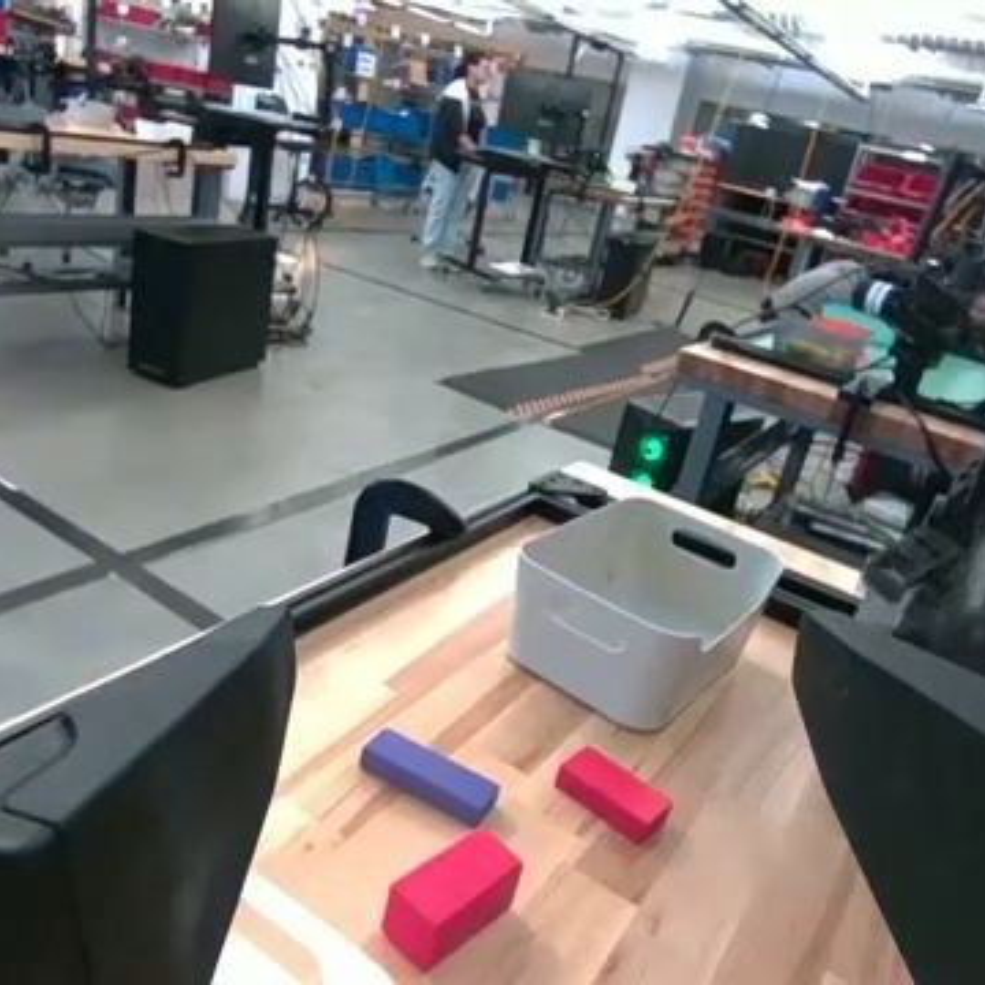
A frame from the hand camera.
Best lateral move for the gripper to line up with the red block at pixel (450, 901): left.
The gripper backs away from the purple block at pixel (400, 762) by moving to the right.
